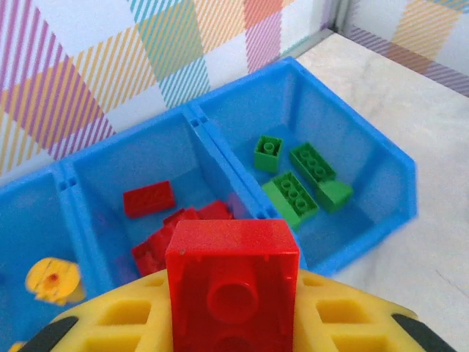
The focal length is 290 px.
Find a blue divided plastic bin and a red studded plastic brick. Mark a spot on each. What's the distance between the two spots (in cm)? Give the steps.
Blue divided plastic bin: at (281, 102), depth ≈ 40.9 cm
Red studded plastic brick: at (233, 268), depth ≈ 6.7 cm
Difference in the image plane ≈ 14.6 cm
Depth difference = 40.9 - 6.7 = 34.2 cm
Total distance = √(difference in the image plane² + depth difference²) = √(14.6² + 34.2²) = 37.2 cm
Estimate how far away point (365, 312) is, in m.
0.063
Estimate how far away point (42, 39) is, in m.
0.292
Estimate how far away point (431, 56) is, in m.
0.535
